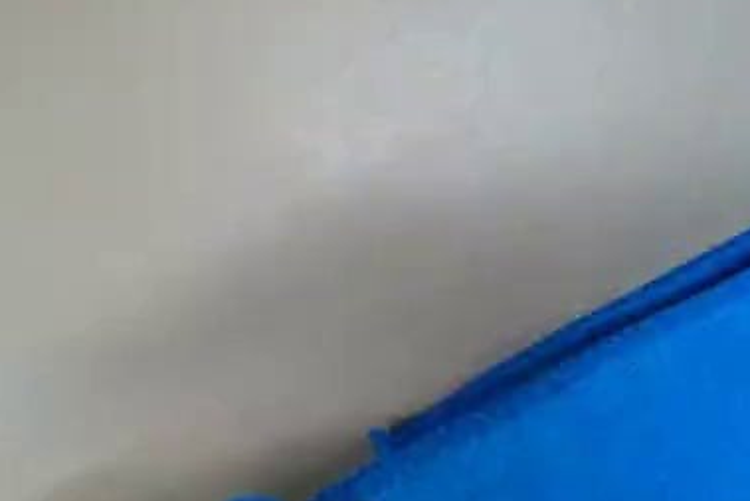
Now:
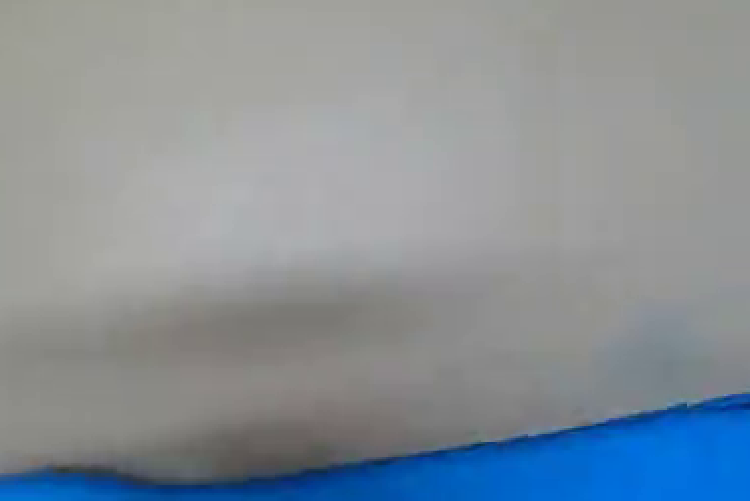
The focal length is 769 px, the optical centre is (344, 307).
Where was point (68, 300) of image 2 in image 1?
[292, 104]
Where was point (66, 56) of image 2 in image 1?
out of view
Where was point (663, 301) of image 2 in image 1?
out of view
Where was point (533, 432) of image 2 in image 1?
out of view
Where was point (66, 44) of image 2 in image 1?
out of view
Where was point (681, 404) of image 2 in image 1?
out of view
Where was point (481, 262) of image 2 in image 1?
out of view
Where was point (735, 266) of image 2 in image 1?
out of view
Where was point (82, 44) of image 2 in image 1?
out of view
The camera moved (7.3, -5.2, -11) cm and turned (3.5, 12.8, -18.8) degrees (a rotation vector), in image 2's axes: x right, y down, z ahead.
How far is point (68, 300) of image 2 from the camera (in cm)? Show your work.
Same point in image 1: (292, 104)
Lens distortion: small
With the camera's turn undone = (292, 104) rotated by (-3.5, -12.8, 18.8) degrees = (182, 113)
Disparity in y = 113 - 300 = -187 px
Pixels from centre = 113 - 307 = -194 px
Depth = (focal length * move down - pixels from centre * move ahead) / disparity = (769 * (-5.2) - (-194) * (-11)) / (-187) = (-3998.8 - 2134) / (-187) = -6132.8 / (-187) = 32.8 cm
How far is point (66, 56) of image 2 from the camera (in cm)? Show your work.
Same point in image 1: out of view, so can't triangulate
Depth ~ 32.2 cm
